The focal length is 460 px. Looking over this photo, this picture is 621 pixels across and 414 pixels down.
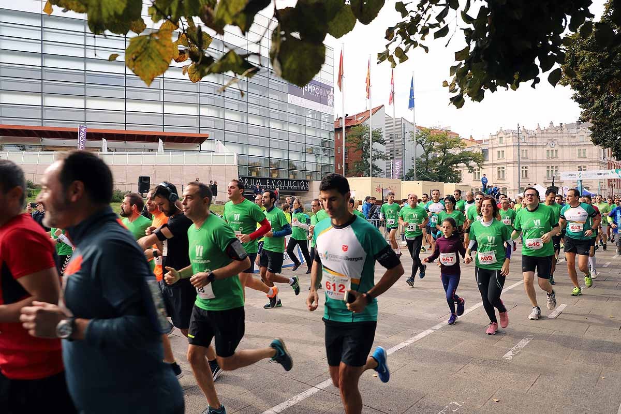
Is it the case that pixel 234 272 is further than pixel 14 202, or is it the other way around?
pixel 234 272

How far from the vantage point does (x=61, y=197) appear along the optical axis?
183 centimetres

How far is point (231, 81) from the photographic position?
4.89 ft

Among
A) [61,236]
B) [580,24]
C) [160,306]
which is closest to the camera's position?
[160,306]

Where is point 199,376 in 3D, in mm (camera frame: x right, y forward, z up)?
(-900, 3709, -1375)

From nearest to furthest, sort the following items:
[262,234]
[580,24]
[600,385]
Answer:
[580,24]
[600,385]
[262,234]

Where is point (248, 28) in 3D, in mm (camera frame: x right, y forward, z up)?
(-184, 1351, 526)

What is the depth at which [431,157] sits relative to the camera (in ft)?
234

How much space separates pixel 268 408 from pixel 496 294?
3.80 meters

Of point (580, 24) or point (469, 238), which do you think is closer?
point (580, 24)

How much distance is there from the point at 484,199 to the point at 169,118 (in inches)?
1728

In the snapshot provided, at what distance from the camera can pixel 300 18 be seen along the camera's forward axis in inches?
56.8

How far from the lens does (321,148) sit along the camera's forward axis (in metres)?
60.2

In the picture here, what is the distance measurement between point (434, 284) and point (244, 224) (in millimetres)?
5273

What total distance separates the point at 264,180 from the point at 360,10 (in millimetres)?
49599

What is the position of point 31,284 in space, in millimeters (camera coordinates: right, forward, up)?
(-1219, 1997, -338)

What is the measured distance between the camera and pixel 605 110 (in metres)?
13.2

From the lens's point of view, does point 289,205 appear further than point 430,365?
Yes

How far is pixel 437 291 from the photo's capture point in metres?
9.64

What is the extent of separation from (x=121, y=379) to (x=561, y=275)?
12.5 metres

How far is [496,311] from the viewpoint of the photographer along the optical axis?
792 centimetres

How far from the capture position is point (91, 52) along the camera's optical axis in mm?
43000

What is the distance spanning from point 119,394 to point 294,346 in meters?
4.18
